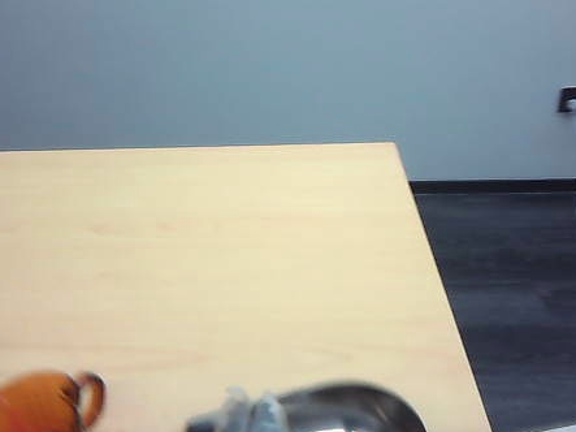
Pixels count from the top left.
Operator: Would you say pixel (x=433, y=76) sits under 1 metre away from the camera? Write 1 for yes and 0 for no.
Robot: 0
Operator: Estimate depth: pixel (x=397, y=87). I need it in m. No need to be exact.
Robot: 1.9
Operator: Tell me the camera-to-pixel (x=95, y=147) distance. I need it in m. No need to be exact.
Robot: 1.9
